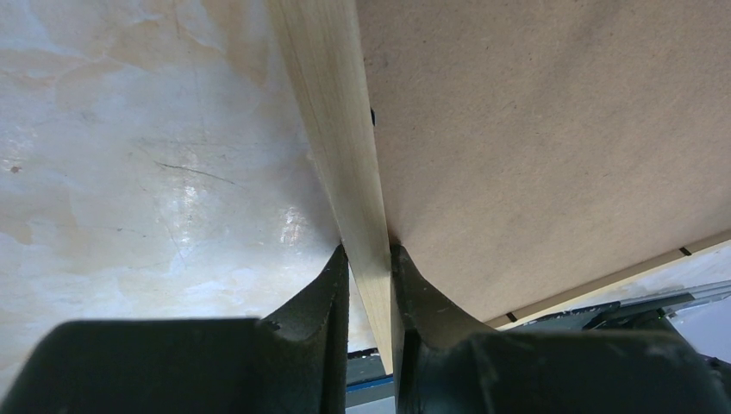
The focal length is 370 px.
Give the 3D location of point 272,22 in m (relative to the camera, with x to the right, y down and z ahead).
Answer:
(-0.020, -0.037, 0.075)

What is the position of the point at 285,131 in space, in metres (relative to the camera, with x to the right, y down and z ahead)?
(-0.022, -0.020, 0.097)

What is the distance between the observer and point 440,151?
11.6 cm

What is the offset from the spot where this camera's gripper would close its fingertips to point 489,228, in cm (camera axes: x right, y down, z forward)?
(5.1, -1.0, 1.1)

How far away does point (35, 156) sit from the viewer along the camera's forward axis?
82 millimetres

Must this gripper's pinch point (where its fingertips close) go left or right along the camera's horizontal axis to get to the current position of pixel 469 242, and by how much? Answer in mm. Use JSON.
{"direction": "right", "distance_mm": 43}

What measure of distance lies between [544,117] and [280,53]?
83mm

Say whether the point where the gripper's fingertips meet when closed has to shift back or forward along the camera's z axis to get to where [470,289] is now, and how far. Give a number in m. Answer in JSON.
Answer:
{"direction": "forward", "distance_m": 0.057}

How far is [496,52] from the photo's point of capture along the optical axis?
0.094 m

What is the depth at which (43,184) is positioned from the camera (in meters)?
0.087

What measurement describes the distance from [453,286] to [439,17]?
0.145 m

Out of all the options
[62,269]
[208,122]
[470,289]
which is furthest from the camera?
[470,289]

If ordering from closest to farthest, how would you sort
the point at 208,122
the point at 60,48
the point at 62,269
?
the point at 60,48, the point at 208,122, the point at 62,269

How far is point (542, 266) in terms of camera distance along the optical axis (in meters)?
0.212

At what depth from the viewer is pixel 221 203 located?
0.362 ft

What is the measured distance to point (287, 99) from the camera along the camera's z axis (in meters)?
0.090

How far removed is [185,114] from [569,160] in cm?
12.9

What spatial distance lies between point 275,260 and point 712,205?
255mm

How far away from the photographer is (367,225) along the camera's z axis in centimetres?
12.9

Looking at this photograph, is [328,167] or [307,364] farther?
[328,167]

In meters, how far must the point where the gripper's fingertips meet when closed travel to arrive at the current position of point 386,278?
0.016

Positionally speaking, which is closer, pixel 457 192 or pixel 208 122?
pixel 208 122

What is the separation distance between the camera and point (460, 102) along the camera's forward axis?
0.340 feet

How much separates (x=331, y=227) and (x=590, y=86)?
9.6 centimetres

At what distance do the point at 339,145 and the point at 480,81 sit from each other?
0.042 metres

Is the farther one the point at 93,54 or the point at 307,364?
the point at 93,54

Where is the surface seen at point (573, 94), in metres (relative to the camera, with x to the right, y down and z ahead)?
(0.062, -0.034, 0.113)
